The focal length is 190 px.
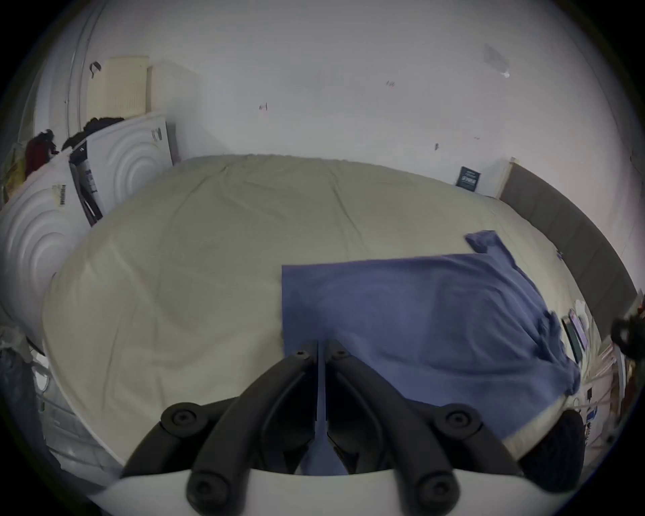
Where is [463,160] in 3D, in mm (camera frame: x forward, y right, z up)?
(875, 873, 611)

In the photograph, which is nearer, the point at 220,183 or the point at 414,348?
the point at 414,348

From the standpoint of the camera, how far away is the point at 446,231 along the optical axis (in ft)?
1.443

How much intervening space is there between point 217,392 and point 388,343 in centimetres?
20.4

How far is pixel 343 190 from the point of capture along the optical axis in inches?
21.40

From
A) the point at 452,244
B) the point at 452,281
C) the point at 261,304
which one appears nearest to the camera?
the point at 261,304

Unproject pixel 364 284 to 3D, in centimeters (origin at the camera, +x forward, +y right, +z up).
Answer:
(27.6, 6.2, -3.7)

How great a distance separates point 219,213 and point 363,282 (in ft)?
1.160

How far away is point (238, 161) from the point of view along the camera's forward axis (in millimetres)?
747

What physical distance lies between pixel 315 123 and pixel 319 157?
194 mm

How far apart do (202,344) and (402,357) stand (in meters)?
0.241

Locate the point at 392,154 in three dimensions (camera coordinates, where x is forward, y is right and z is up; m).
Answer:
(0.922, 0.391, 0.586)

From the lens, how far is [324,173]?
66.2 cm

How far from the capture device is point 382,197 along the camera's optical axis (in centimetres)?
54.6

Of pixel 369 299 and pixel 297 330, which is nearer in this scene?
pixel 297 330

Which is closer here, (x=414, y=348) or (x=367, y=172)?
(x=414, y=348)

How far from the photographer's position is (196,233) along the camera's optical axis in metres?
0.337

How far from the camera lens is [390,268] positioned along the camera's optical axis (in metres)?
0.301

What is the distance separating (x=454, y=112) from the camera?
69.5 cm

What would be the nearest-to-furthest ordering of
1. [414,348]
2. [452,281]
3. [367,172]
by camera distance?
[414,348] → [452,281] → [367,172]

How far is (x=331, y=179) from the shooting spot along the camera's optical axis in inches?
24.14

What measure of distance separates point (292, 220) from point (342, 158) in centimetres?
75.7

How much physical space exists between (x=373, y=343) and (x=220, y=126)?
125.5 centimetres
